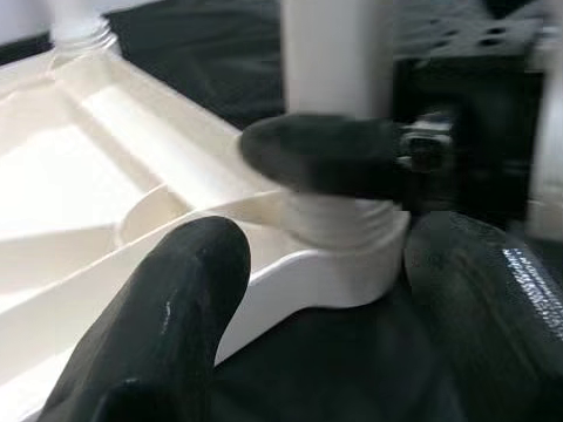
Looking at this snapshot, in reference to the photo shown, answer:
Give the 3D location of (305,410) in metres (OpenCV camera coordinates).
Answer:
(0.009, 0.073, 0.175)

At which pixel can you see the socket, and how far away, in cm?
[350, 252], 18.1 cm

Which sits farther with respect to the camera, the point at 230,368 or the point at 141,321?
the point at 230,368

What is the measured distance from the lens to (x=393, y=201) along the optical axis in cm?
14.3

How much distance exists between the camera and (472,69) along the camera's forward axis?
0.425 feet

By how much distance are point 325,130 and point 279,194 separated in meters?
0.05

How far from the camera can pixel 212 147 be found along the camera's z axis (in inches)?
10.13

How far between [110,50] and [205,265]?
0.34 metres

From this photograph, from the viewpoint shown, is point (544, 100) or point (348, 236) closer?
point (544, 100)

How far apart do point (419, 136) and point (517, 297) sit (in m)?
0.07

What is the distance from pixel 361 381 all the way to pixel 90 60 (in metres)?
0.30

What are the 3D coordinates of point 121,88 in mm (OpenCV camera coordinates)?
(-116, -89, 348)

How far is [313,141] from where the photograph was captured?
0.477 feet

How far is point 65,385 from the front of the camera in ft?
0.20

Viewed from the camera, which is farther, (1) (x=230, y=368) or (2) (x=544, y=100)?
(1) (x=230, y=368)

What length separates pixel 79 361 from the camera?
61 mm

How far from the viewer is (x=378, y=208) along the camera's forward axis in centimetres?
17.3

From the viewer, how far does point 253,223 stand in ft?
0.65
